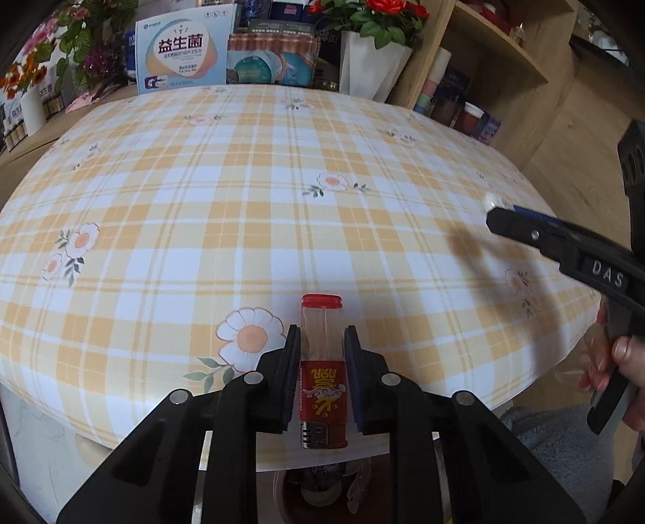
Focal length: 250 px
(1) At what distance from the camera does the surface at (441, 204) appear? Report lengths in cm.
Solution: 25.7 centimetres
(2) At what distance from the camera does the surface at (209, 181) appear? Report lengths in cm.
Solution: 19.7 centimetres
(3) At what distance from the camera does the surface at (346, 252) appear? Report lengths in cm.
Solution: 18.2 centimetres
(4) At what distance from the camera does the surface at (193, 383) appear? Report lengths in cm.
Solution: 10.9 centimetres
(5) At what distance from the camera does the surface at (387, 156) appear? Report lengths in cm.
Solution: 29.4 centimetres
